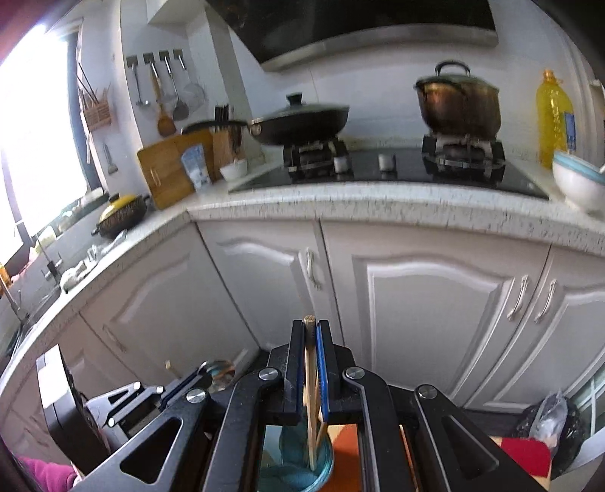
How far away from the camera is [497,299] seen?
1.062ft

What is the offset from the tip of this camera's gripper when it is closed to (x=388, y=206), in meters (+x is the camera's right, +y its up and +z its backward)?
(0.126, 0.130, -0.198)

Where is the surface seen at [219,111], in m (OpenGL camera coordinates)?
(-0.350, 0.640, -0.746)

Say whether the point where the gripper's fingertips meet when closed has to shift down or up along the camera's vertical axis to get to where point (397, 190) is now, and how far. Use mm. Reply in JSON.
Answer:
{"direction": "up", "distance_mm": 161}

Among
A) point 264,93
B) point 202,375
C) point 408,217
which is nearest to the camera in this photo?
point 202,375

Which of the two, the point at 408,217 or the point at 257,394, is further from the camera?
the point at 408,217

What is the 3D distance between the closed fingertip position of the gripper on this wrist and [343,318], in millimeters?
477

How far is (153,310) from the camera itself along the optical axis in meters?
0.587

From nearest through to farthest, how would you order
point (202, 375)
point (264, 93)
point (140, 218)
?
point (202, 375) → point (140, 218) → point (264, 93)

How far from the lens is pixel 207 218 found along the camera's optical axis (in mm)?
595

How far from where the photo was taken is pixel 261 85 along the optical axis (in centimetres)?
81.4

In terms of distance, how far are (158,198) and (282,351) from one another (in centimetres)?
92.9

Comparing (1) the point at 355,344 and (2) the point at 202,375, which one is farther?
(1) the point at 355,344

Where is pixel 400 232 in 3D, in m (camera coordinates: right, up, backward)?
(0.160, 0.061, -0.365)

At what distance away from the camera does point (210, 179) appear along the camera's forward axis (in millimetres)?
888

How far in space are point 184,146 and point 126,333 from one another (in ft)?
2.522

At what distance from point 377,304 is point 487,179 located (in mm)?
352

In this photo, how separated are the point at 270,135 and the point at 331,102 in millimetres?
412

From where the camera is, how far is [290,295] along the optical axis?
0.640 meters

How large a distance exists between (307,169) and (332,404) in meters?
0.607

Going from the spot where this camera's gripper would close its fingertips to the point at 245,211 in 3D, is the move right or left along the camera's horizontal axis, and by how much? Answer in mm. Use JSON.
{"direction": "left", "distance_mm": 132}

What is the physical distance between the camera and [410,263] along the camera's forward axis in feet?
1.287

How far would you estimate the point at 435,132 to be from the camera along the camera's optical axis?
1.403 feet

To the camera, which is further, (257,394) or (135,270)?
(135,270)

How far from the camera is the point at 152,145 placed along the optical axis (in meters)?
0.686

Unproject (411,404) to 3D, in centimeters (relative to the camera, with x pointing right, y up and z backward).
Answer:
(3.7, -4.7, -6.5)

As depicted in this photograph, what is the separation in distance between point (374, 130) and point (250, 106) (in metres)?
0.614
